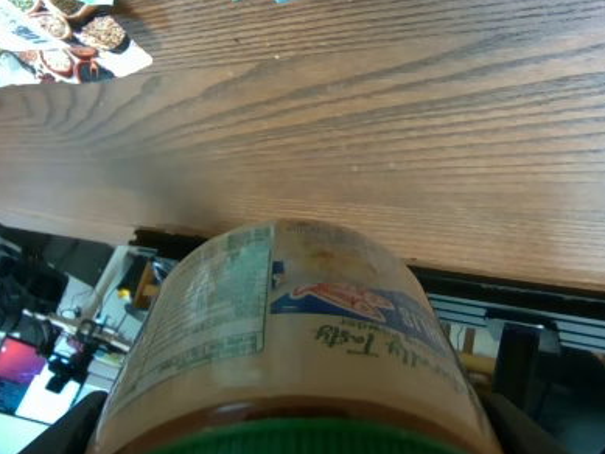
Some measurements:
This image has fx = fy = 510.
Give the pixel coordinates of a jar.

285,333

depth from camera for the spot at pixel 363,38
Don't use digits.

eight inches

